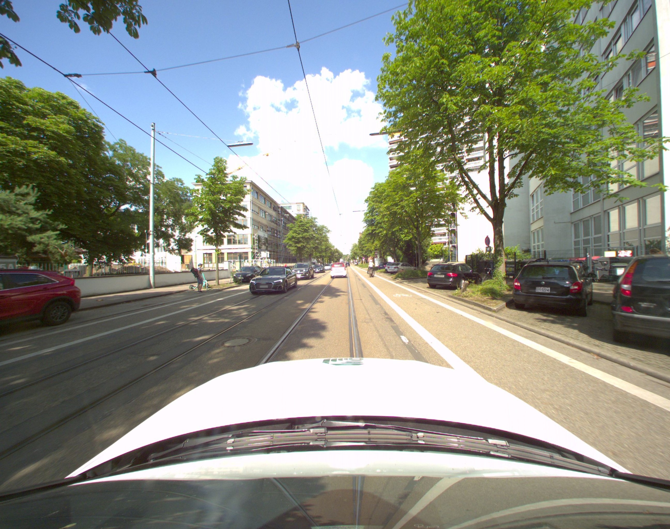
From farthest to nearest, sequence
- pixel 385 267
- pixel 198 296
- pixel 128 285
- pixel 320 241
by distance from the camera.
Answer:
1. pixel 320 241
2. pixel 385 267
3. pixel 128 285
4. pixel 198 296

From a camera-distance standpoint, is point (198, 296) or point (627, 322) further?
point (198, 296)

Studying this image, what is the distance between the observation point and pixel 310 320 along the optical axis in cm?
687

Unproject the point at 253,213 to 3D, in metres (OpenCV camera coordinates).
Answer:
(-20.89, -11.89, 60.67)

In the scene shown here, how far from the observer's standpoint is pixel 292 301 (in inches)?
400

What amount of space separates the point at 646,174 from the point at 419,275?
14803 mm

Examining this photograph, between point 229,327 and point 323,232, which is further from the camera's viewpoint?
point 323,232

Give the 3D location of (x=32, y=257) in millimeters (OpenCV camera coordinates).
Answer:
(-16956, -312, 13819)

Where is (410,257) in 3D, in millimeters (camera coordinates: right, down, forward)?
(12321, -1003, 43525)

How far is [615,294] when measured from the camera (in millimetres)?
4180

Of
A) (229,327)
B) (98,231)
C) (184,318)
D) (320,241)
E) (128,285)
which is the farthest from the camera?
(320,241)

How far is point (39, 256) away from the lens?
14.0 metres

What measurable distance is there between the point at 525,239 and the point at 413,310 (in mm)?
26972

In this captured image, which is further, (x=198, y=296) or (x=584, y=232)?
(x=584, y=232)

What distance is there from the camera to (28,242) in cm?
1393

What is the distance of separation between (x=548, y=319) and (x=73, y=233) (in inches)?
1123

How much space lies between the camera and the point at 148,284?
1668cm

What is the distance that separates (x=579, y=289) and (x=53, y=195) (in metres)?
28.0

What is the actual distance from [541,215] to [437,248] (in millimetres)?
35175

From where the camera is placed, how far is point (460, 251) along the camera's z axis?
30.5m

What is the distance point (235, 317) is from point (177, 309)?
3491mm

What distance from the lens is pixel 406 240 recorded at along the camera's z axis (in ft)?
128

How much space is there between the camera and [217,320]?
7.06 meters
